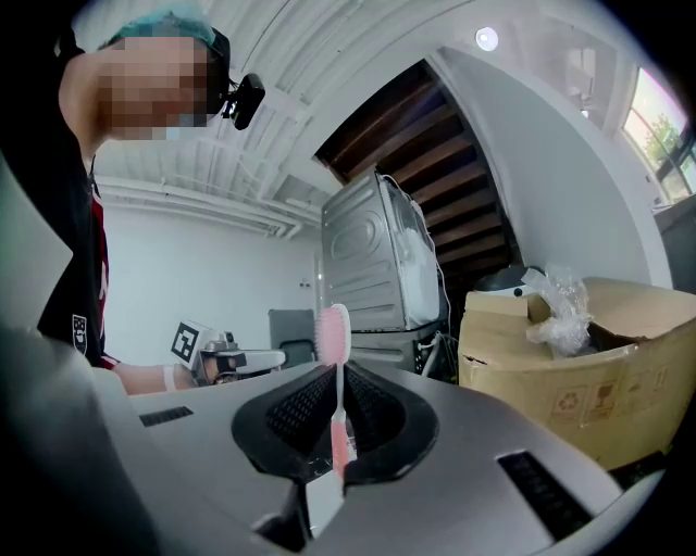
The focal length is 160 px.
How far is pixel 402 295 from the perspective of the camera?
2.046 feet

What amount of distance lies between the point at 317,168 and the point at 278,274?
1433 millimetres

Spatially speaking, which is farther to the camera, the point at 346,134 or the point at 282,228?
the point at 282,228

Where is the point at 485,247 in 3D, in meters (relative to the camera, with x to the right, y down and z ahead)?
(1.499, -0.328, 1.492)

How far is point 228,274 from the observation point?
173.1cm

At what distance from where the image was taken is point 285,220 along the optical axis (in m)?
1.978

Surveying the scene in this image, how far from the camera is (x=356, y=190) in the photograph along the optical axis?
2.788ft

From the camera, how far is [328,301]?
36.23 inches

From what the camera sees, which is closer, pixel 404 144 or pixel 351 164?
pixel 404 144

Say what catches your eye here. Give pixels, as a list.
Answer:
- pink toothbrush (336, 335)

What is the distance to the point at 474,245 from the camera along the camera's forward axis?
1.578 metres

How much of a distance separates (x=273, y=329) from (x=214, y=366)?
181.3cm

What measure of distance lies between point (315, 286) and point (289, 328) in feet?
2.697

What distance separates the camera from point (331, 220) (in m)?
0.979

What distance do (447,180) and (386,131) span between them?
688 millimetres

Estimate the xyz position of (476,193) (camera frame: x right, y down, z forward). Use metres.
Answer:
(1.204, -0.784, 1.225)

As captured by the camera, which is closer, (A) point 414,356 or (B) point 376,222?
(A) point 414,356

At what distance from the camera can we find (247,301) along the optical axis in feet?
5.877
